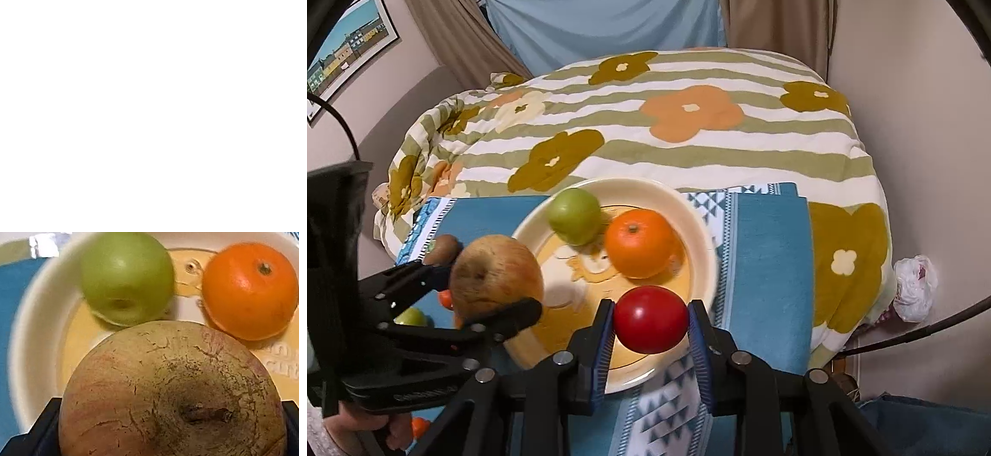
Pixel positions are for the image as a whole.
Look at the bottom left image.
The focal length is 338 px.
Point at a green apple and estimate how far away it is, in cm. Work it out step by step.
Pixel: (127, 274)
Edge pixels: (79, 286), (173, 264)
Span in pixels = sqrt((173 - 79)**2 + (286 - 264)**2) = 97 px
Actual span ~ 5.0 cm
Distance from the camera = focal length * actual span / span in pixels = 338 * 5.0 / 97 = 17.4 cm
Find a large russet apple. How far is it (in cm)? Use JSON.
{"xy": [174, 430], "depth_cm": 7.4}
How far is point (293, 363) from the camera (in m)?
0.198
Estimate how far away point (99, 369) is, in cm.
8.3
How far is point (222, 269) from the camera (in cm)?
17.7
